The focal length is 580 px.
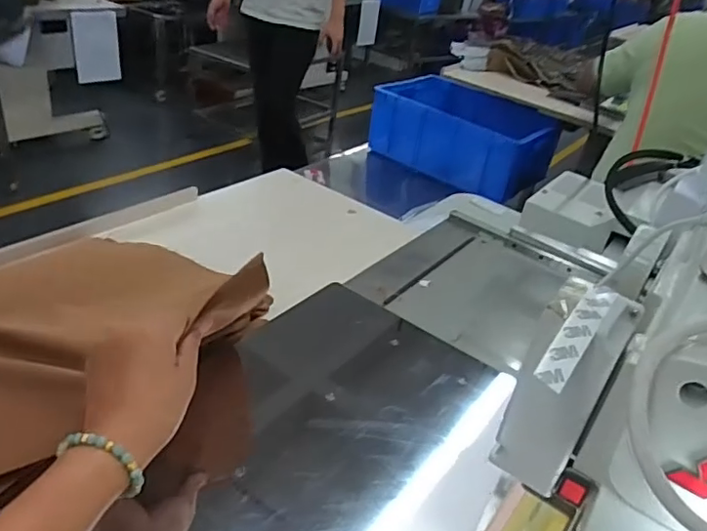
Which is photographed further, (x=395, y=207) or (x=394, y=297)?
(x=395, y=207)

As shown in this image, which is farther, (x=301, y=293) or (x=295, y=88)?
(x=295, y=88)

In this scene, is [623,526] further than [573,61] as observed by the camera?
No

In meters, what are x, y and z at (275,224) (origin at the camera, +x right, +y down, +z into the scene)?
(-0.123, -0.066, 0.917)

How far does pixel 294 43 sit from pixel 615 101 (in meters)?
1.161

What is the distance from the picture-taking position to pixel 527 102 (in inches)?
71.46

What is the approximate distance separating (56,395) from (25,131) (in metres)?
2.484

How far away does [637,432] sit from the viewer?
266 mm

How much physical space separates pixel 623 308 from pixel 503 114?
5.450 feet

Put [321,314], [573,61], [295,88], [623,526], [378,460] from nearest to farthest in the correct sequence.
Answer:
[623,526] → [378,460] → [321,314] → [573,61] → [295,88]

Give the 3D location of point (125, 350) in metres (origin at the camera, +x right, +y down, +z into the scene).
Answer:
(-0.163, 0.061, 0.413)

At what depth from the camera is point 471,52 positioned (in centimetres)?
193.2

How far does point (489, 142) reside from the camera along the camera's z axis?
5.207ft

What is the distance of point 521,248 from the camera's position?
2.611 feet

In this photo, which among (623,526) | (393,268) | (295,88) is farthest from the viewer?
(295,88)

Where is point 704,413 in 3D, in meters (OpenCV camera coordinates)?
(0.170, 0.072, 0.280)

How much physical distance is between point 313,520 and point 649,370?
0.293m

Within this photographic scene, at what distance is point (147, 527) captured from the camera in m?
0.481

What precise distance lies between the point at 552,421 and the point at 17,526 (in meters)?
0.307

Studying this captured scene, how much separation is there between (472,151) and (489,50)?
522 mm

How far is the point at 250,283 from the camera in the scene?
1.646 feet

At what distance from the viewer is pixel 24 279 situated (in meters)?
0.599

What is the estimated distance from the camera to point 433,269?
2.662 feet
